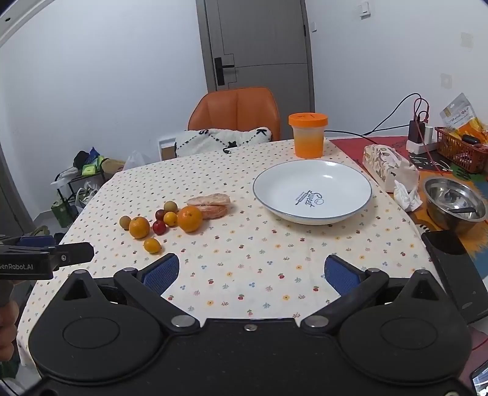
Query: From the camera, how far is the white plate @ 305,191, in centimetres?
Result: Roughly 41.8 cm.
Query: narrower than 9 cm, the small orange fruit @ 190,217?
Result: Yes.
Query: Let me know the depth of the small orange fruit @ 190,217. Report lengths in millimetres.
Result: 349 mm from the camera.
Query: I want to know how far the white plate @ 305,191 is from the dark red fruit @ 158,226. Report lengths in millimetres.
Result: That's roughly 271 mm.
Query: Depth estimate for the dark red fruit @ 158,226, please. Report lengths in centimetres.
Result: 36.3 cm or so.
